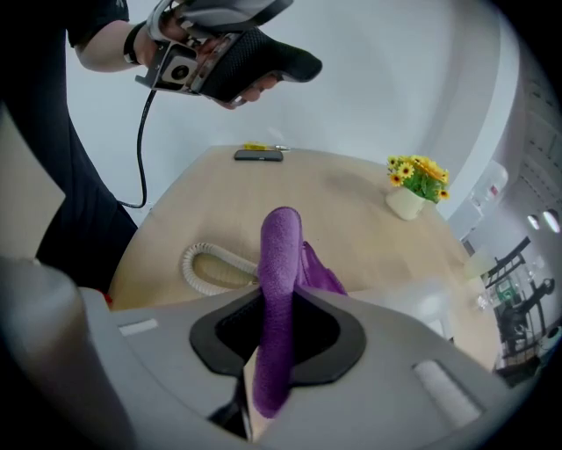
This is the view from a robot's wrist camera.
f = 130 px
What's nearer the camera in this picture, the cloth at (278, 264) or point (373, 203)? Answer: cloth at (278, 264)
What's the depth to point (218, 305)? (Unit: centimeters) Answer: 6.5
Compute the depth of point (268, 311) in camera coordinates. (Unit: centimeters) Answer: 8.7
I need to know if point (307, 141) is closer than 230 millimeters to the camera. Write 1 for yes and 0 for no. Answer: 0
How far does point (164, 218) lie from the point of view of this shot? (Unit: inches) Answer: 8.6
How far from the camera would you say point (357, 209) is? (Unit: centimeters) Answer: 29.8
